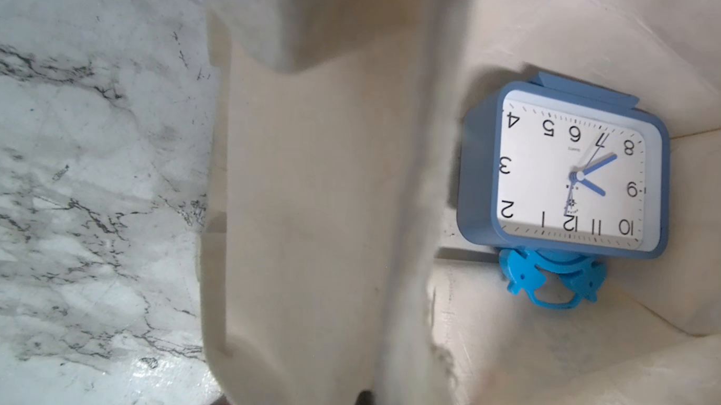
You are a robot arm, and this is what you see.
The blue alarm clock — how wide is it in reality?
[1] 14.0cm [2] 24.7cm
1
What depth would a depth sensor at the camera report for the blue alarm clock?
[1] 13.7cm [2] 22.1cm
2
